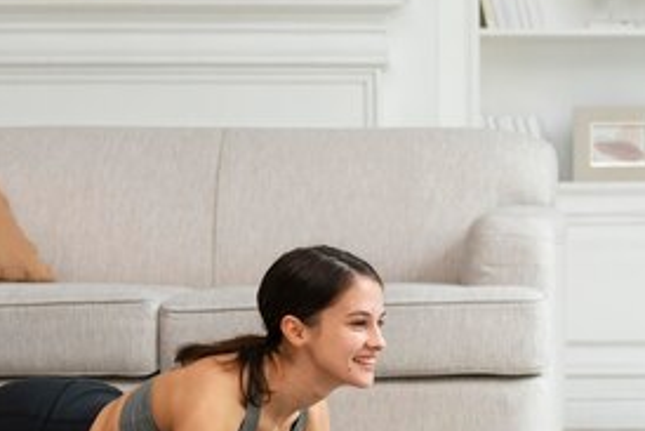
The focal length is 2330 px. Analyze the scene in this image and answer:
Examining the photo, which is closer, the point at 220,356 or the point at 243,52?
the point at 220,356

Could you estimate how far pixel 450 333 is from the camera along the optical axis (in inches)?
176

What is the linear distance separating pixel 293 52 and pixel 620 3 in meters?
1.02

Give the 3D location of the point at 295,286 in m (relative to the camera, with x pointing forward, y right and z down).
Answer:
(3.11, -0.04, 0.09)

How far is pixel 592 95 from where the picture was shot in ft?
21.9

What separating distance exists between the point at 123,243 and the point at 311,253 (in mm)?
2181

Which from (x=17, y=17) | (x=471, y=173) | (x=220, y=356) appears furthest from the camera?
(x=17, y=17)

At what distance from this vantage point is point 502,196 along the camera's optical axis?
5.29 metres

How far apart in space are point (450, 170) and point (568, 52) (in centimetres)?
150

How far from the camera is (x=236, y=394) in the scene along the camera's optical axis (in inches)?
123

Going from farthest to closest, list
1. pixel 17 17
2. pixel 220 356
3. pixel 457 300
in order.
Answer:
pixel 17 17
pixel 457 300
pixel 220 356

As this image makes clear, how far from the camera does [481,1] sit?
6521 mm

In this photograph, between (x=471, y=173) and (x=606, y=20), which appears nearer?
(x=471, y=173)

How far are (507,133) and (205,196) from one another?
2.39 feet

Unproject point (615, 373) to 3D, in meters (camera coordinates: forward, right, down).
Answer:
(6.39, 0.80, 0.43)

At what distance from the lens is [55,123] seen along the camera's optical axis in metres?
6.32

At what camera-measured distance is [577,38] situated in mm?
6634

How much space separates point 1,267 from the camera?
5.01 meters

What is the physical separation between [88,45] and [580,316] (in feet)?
5.03

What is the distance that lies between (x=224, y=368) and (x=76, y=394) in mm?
373

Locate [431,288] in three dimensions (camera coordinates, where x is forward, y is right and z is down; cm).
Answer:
(454, 21, 14)

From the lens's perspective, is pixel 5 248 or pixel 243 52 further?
pixel 243 52

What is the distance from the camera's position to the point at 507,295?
4.50 meters
